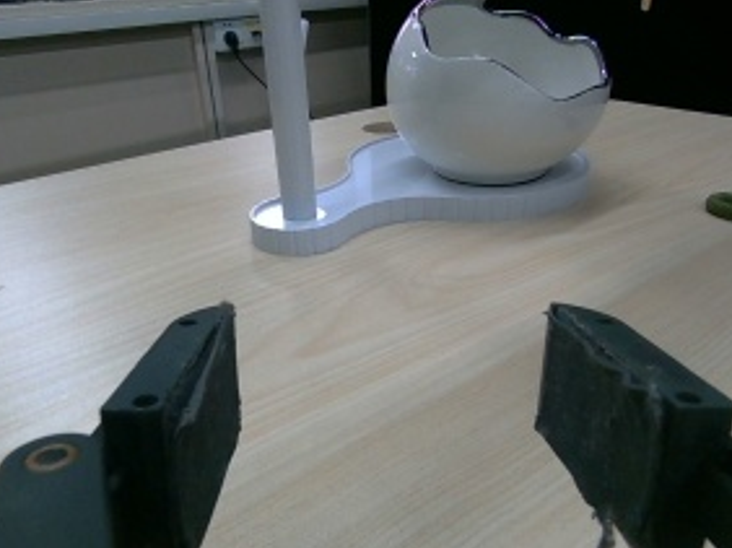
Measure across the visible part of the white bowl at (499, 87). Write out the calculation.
Actual size ≈ 12.2 cm
Edges: (391, 60), (588, 133)
Size in pixels = √((588 − 391)² + (133 − 60)²) = 210 px
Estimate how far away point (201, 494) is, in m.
0.079
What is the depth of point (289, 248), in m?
0.304
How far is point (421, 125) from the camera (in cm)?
32.9
